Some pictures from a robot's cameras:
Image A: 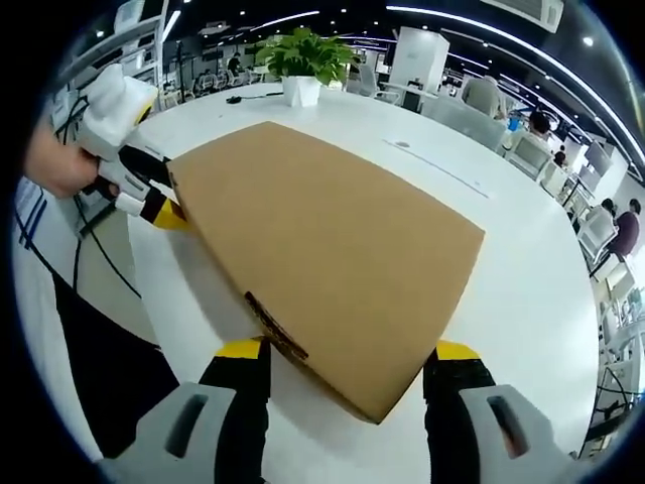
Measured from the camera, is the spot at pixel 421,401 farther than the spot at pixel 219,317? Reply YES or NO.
NO
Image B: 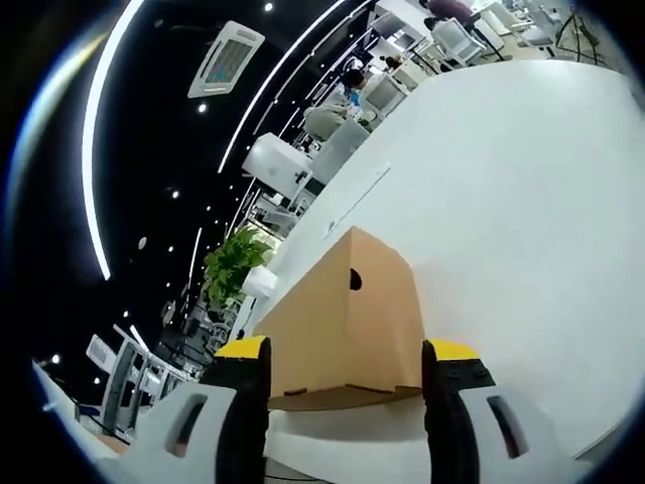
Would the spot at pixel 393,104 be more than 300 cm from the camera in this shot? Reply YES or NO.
NO
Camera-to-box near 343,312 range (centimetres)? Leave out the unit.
14.1
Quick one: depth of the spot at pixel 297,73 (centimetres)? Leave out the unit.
416.3
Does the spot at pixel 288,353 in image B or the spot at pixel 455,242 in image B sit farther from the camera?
spot at pixel 455,242 in image B
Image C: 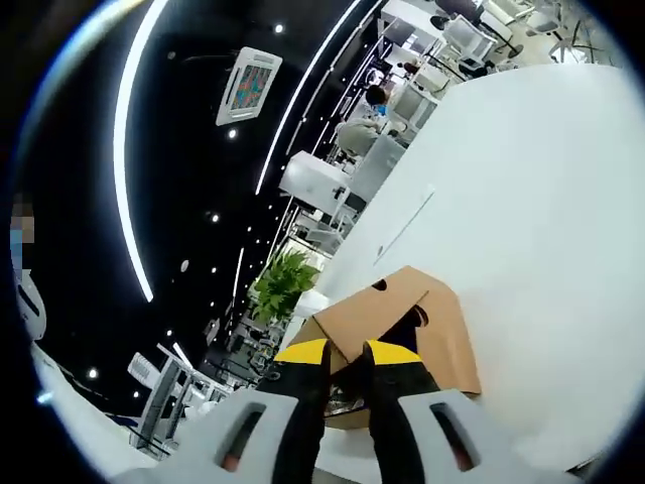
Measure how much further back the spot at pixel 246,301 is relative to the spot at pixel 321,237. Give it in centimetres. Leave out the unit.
288.7
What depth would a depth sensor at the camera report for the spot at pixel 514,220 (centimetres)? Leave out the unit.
20.9
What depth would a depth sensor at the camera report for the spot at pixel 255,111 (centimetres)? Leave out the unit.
232.9
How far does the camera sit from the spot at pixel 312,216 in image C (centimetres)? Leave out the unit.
638.2
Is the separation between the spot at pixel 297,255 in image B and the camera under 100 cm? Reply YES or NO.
YES
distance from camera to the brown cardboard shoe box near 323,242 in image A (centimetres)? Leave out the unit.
12.2
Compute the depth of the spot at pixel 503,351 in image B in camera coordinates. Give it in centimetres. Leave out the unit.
10.7
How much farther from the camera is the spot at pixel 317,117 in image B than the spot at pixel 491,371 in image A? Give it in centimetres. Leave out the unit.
220.2
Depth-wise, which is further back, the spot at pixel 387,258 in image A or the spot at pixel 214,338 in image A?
spot at pixel 214,338 in image A
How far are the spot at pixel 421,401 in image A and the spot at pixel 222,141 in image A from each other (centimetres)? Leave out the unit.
34.2
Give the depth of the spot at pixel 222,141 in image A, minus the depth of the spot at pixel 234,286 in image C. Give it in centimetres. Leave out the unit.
-532.1
